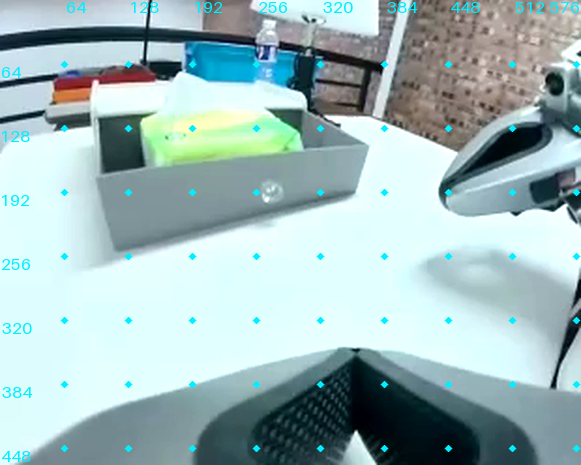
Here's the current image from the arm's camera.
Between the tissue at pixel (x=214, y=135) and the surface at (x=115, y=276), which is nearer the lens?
The surface at (x=115, y=276).
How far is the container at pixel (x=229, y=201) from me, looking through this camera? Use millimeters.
225mm.
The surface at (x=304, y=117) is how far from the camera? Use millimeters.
350mm.
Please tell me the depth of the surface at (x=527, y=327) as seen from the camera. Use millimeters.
151mm.
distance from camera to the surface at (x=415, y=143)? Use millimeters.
560mm.
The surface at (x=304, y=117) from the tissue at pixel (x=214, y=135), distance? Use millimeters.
170mm.
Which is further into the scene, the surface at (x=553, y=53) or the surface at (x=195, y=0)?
The surface at (x=195, y=0).
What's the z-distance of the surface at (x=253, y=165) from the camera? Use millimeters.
218mm.
